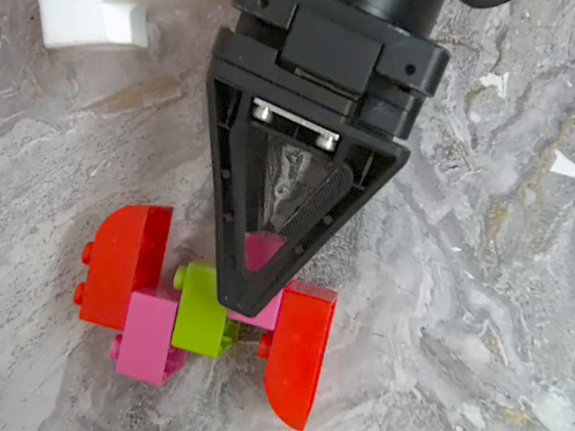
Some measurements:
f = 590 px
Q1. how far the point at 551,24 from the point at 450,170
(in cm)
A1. 8.4 cm

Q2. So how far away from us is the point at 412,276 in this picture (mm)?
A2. 262 mm

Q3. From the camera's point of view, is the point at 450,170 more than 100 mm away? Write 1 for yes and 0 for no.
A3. 1

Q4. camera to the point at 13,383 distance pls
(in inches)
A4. 10.7 in

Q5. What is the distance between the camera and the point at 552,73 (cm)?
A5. 27.4 cm

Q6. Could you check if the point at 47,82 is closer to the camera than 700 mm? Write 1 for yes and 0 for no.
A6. 1

